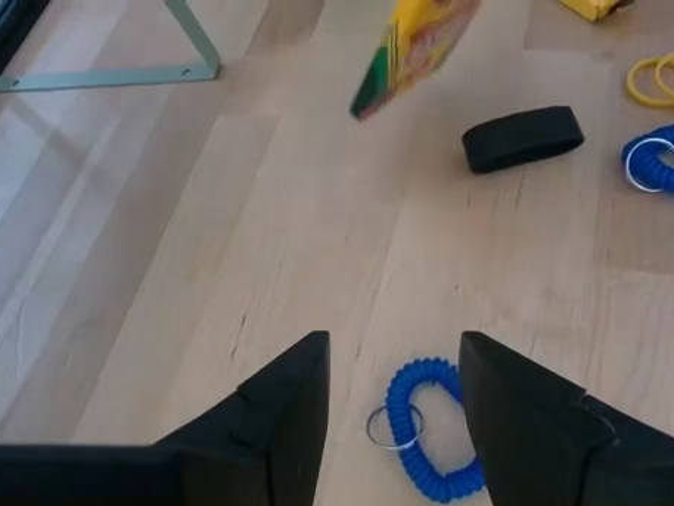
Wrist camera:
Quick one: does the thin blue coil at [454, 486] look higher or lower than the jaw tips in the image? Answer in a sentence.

In the image, the thin blue coil at [454, 486] appears lower than the jaw tips.

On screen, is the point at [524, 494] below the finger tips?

Yes.

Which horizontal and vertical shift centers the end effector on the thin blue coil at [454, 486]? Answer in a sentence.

The end effector points straight at the thin blue coil at [454, 486] after shifting 32 millimeters right and 89 millimeters down.

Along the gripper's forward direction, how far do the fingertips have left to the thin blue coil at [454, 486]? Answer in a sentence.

The approach-axis offset between the TCP and the thin blue coil at [454, 486] is 51 millimeters.

